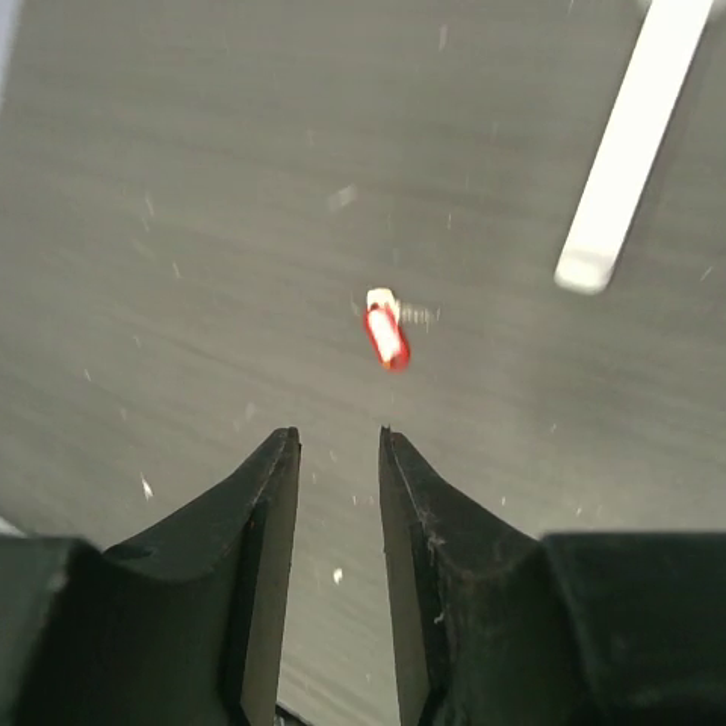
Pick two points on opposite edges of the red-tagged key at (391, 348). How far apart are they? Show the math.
Physical size ≈ 4.7 cm
Opposite edges: (373, 308), (401, 370)
Size in pixels = √((401 − 373)² + (370 − 308)²) = 68 px
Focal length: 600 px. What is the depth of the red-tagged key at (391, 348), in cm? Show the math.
Depth = focal length × physical size / size in pixels = 600 × 4.7 / 68 = 41.5 cm
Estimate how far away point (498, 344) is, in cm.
37.8
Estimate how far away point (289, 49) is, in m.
0.450
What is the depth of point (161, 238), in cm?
50.6
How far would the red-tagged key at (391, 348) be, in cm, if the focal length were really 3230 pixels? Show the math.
Depth = focal length × physical size / size in pixels = 3230 × 4.7 / 68 = 223.2 cm
